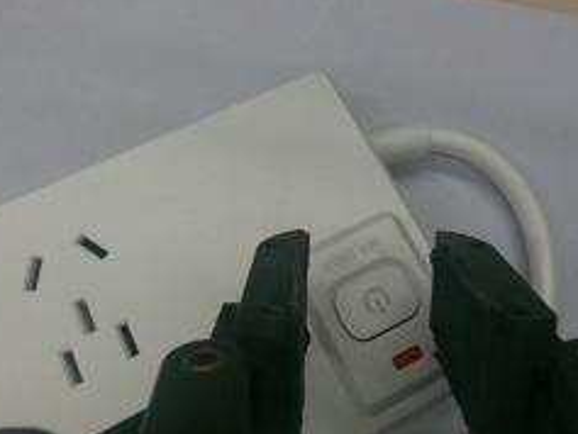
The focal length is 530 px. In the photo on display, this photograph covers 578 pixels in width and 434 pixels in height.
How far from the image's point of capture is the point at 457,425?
0.130 metres

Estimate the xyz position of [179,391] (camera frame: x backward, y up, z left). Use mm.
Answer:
(-62, -20, 13)

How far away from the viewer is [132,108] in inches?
6.47

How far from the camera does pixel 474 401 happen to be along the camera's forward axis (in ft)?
0.245

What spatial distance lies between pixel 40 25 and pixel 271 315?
14.9 centimetres

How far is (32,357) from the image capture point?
11.4 cm

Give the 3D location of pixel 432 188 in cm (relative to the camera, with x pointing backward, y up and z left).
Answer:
(-15.2, 0.8, -4.2)

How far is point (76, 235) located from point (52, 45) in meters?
0.080

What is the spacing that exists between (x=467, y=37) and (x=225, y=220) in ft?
0.341

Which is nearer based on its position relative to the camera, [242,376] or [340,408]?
[242,376]

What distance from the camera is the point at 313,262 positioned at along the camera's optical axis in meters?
0.118

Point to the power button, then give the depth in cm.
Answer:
(367, 305), 11.3 cm

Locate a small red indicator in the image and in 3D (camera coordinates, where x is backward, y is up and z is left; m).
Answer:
(403,359), at (-0.109, -0.030, -0.024)

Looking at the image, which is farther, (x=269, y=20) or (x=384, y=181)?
(x=269, y=20)

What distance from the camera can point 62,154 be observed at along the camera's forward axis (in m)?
0.160

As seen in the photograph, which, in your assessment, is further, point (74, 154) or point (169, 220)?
point (74, 154)

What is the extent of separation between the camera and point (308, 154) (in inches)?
5.09

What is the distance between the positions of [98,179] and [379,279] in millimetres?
70

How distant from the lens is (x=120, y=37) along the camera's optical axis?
0.173 meters
